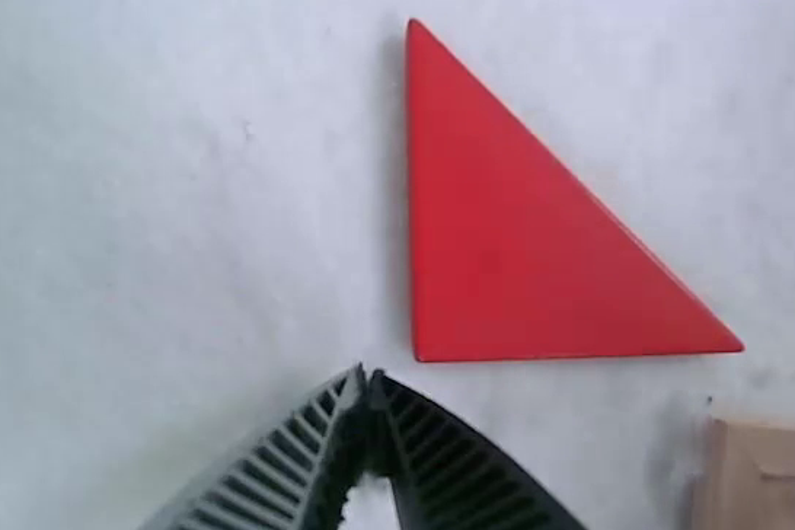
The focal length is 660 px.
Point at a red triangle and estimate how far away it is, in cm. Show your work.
Position in the image: (527, 273)
Edge pixels: (415, 347), (579, 182)
Apparent span = sqrt((579 - 415)^2 + (347 - 182)^2) = 233 px
True span: about 4.5 cm
Distance from the camera = focal length * true span / apparent span = 660 * 4.5 / 233 = 12.7 cm
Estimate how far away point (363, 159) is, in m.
0.132
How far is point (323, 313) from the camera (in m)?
0.131
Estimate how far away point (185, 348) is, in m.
0.128
